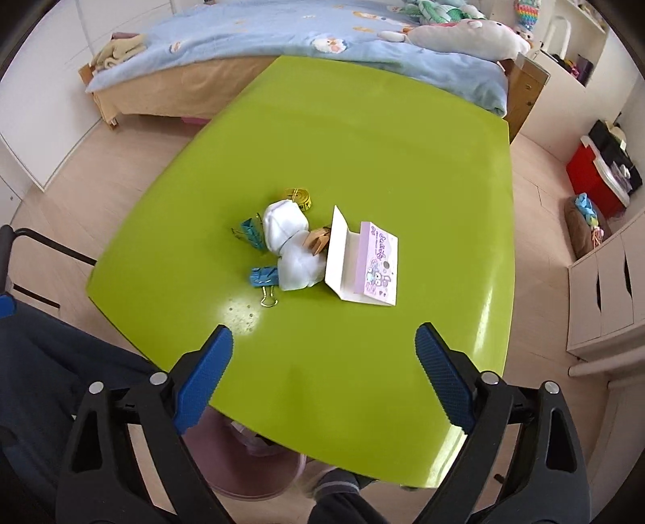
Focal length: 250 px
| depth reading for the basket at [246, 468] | 35 cm |
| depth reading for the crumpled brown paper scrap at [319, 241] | 17 cm |
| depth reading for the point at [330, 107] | 31 cm |
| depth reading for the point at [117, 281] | 20 cm |
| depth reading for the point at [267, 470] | 35 cm |
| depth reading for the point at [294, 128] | 29 cm |
